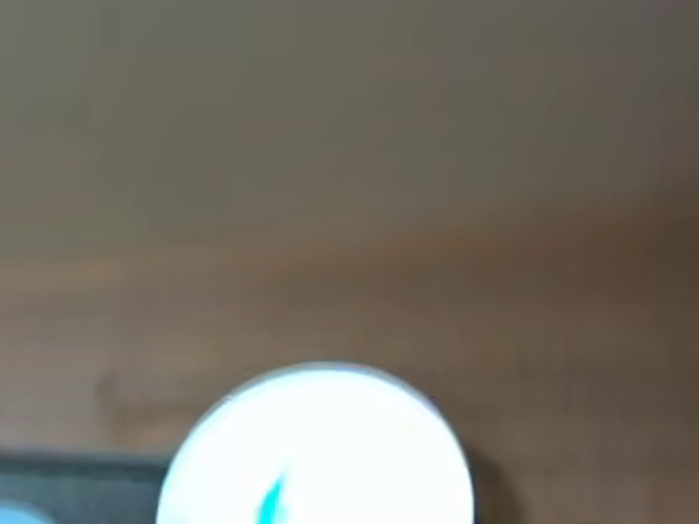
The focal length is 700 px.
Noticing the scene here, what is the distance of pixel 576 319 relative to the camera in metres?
0.531

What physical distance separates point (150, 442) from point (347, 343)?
0.556 feet

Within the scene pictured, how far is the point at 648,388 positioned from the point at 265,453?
243mm

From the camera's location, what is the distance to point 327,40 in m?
0.557

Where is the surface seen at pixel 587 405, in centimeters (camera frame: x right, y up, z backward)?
(14.7, -9.1, -46.8)

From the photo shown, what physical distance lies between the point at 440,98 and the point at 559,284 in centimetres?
17.1

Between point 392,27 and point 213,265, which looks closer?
point 392,27

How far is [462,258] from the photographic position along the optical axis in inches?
23.99

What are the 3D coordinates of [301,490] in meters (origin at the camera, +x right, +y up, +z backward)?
(-0.029, -0.141, -0.427)

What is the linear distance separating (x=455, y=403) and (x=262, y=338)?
0.170 meters

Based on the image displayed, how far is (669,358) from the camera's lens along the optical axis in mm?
488

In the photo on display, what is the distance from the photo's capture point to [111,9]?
1.795ft

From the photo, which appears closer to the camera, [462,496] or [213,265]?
[462,496]

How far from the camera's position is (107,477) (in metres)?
0.476

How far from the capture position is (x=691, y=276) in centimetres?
54.4

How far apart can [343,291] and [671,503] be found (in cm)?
28.7

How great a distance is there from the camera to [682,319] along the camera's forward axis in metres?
0.514

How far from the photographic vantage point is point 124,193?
658 millimetres

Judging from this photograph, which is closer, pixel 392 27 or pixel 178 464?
pixel 178 464

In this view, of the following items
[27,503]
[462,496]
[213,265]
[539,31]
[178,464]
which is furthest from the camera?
[213,265]

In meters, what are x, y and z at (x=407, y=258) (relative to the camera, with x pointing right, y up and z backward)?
(0.048, 0.002, -0.624)

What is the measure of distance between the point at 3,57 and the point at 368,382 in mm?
421

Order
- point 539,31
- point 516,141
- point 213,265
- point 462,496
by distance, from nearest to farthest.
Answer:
1. point 462,496
2. point 539,31
3. point 516,141
4. point 213,265
